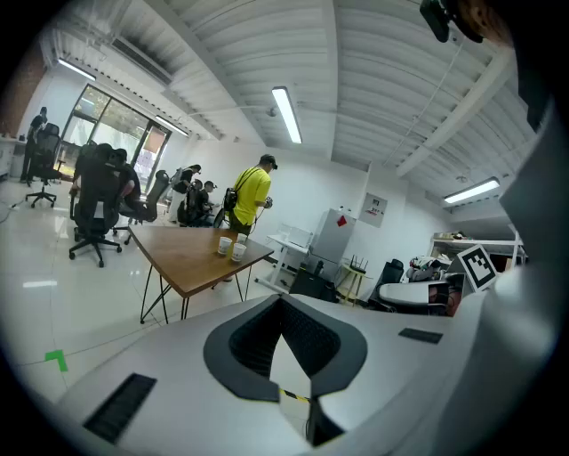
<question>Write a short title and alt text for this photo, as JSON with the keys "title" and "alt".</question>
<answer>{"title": "Gripper View of a Bright Workspace", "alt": "Fisheye view past a gripper of a white room with a wooden table, office chairs and a person in a bright yellow shirt."}</answer>
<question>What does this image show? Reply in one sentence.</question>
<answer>It shows a fisheye view of a white-walled workspace where a person in a yellow shirt stands behind a wooden table and other people are near office chairs in the background.</answer>
<question>i need the depth for the point at 212,250
Round it.</question>
<answer>75 centimetres</answer>
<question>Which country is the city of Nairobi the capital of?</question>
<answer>Nairobi is the capital of Kenya.</answer>
<question>Compute the depth of the cups seen at 237,251 in camera coordinates. Round it.</question>
<answer>74 centimetres</answer>
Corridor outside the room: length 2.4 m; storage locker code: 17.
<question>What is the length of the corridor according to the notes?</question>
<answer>2.4 m</answer>
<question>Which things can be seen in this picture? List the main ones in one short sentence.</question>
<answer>There are a wooden table with cups, black office chairs, several people, ceiling lights, large windows and a black-and-white square marker.</answer>
